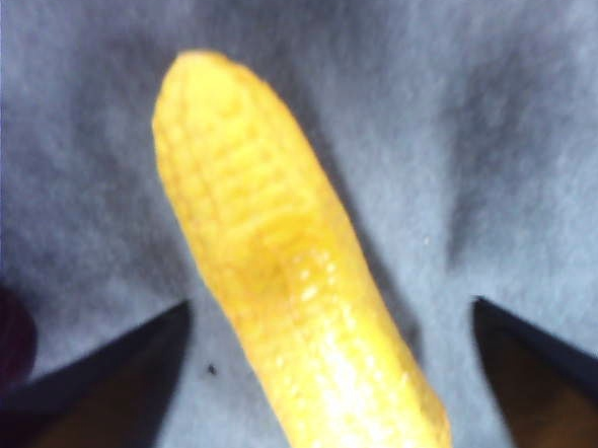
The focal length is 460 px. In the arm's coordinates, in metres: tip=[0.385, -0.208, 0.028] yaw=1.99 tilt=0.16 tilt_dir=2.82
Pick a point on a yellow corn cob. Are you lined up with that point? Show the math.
Yellow corn cob: at (267, 227)
Where the gripper would land: (331, 313)
Error right in the image ≈ -0.018 m
Error up in the image ≈ 0.032 m
Image right, in the arm's axes = (cos(yaw), sin(yaw)) = (cos(1.99), sin(1.99)) = (-0.407, 0.913)
Image up, in the arm's axes = (-sin(yaw), cos(yaw)) = (-0.913, -0.407)
Move = error right × image right + error up × image up = -0.018 × (-0.407, 0.913) + 0.032 × (-0.913, -0.407) = (-0.022, -0.029) m
Goal = tip + move = (0.385, -0.208) + (-0.022, -0.029) = (0.363, -0.237) m
Length of the move = √((-0.022)² + (-0.029)²) = 0.036 m
Lined up (within 0.02 m)? 0.036 ≥ 0.02, so no
